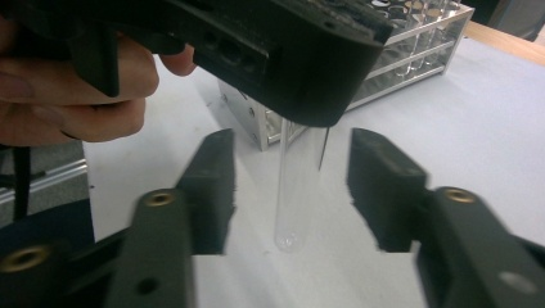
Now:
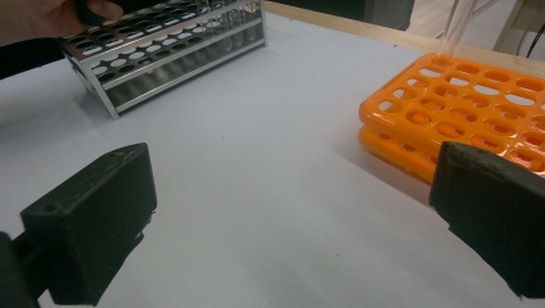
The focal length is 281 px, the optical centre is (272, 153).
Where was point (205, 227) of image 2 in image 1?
out of view
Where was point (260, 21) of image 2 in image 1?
[452, 45]
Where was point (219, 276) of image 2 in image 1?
out of view
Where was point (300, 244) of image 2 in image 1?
out of view
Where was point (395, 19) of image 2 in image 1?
[522, 29]
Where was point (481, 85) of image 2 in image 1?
out of view
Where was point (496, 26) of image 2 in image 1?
out of view
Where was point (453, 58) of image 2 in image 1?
out of view
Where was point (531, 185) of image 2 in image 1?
on the gripper
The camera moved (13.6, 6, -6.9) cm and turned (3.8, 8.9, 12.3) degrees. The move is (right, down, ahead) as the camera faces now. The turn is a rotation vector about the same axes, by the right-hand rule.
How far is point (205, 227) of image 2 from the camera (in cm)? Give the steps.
In image 1: out of view, so can't triangulate
Depth by eye ≈ 20.9 cm
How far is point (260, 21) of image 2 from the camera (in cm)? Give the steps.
In image 1: (452, 45)
Lens distortion: small
Without the rotation = (452, 45) rotated by (-3.8, -8.9, -12.3) degrees = (371, 45)
Disparity in x = 371 - 260 = 111 px
Pixels from centre = 371 - 272 = 99 px
Depth = (focal length * move right - pixels from centre * move ahead) / disparity = (281 * 13.6 - 99 * (-6.9)) / 111 = (3821.6 - (-683.1)) / 111 = 4504.7 / 111 = 40.6 cm
